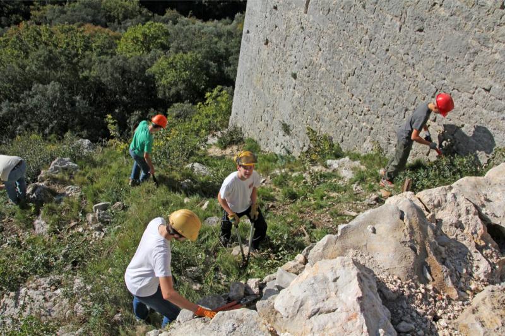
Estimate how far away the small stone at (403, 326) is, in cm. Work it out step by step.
Opposite edges: (395, 326), (414, 327)
Actual span ≈ 13.7 cm
Span in pixels = √((414 - 395)² + (327 - 326)²) = 19 px
Focal length ≈ 410 px
Distance = focal length × actual span / span in pixels = 410 × 13.7 / 19 = 295.6 cm
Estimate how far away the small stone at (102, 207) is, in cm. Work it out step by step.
Opposite edges: (92, 208), (110, 204)
Actual span ≈ 27.8 cm
Span in pixels = √((110 - 92)² + (208 - 204)²) = 18 px
Distance = focal length × actual span / span in pixels = 410 × 27.8 / 18 = 633.2 cm
